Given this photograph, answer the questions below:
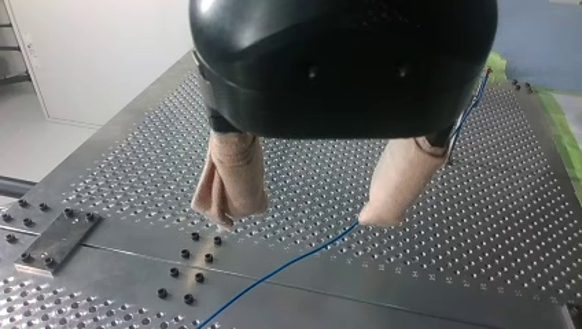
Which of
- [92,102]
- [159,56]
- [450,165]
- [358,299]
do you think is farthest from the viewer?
[92,102]

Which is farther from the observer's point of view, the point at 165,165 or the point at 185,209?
the point at 165,165

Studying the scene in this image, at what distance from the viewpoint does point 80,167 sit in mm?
630

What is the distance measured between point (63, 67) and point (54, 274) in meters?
1.59

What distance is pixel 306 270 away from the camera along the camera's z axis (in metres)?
0.50

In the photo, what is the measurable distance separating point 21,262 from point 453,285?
502mm

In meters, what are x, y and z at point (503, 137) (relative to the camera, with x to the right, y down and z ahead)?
(0.387, -0.074, 0.781)

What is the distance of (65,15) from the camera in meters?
1.62

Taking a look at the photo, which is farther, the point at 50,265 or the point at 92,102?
the point at 92,102

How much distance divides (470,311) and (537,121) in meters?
0.55

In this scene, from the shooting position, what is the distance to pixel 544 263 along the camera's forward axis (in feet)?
1.74

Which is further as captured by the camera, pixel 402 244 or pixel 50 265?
pixel 402 244

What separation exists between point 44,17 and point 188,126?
132.7 cm

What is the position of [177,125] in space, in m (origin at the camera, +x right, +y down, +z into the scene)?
(-0.210, -0.093, 0.744)

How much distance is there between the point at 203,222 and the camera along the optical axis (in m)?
0.55

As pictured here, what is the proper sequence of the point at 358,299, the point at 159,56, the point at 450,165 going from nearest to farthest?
the point at 358,299 → the point at 450,165 → the point at 159,56

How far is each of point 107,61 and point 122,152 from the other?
4.002 feet

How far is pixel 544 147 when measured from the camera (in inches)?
30.04

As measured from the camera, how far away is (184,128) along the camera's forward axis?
0.74 m

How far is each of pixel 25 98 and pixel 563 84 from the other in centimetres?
231.2

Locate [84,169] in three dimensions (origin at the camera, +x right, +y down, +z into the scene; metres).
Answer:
(-0.316, -0.012, 0.627)

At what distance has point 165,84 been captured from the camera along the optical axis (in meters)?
0.87

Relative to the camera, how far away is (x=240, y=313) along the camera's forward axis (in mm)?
444
